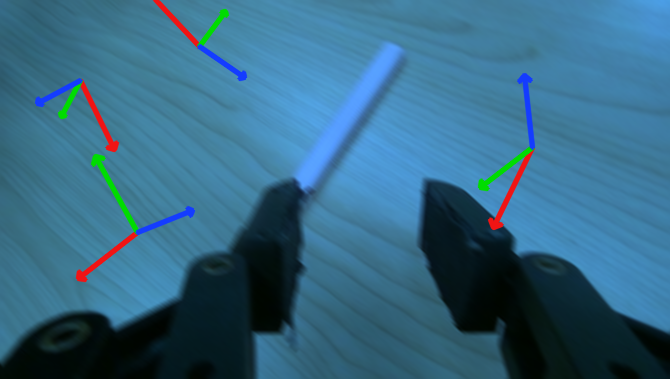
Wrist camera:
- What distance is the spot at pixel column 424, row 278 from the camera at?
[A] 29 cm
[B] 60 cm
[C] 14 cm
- C
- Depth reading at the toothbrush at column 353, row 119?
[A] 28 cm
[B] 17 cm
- B
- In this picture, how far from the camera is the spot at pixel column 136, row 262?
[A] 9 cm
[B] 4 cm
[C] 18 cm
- C
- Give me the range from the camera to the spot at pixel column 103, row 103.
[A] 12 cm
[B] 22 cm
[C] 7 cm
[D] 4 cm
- B
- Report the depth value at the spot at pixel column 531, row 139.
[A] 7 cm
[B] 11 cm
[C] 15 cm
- C
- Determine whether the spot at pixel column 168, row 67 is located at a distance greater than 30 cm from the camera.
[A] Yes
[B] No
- B
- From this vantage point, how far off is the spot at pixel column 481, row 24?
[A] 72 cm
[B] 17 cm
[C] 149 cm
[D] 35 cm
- B
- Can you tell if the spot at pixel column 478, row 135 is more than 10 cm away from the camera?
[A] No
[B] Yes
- B
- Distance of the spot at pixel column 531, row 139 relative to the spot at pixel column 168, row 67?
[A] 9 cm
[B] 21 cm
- B
